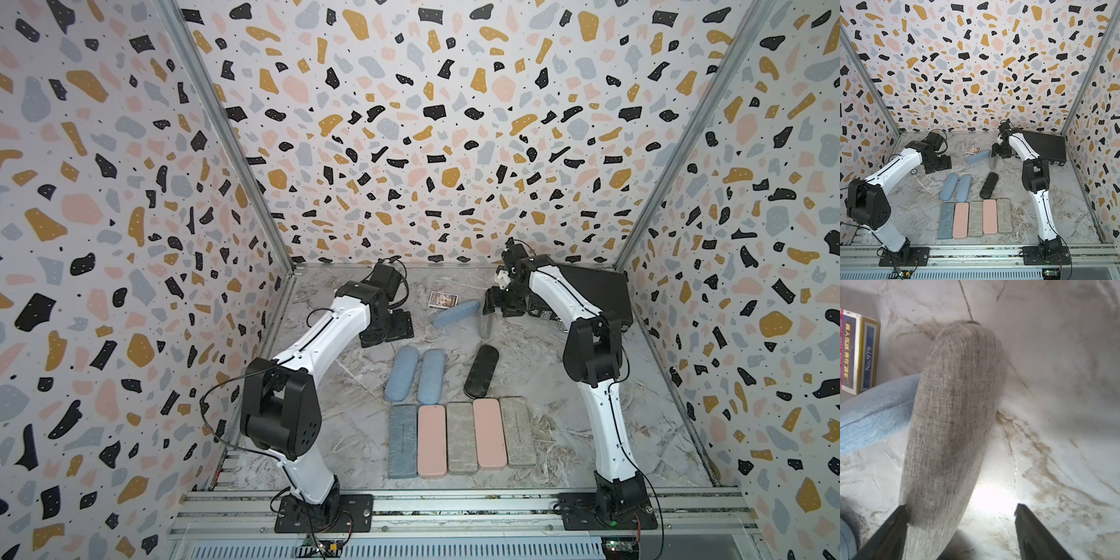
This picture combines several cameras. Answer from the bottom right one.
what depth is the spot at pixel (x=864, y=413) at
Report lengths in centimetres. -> 9.0 cm
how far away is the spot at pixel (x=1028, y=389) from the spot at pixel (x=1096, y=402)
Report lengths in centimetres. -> 4.2 cm
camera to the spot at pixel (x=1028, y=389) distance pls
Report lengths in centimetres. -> 12.0 cm
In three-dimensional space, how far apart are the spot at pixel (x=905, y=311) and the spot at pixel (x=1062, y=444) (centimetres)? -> 15.0 cm
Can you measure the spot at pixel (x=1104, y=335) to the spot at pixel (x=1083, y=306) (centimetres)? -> 2.0 cm
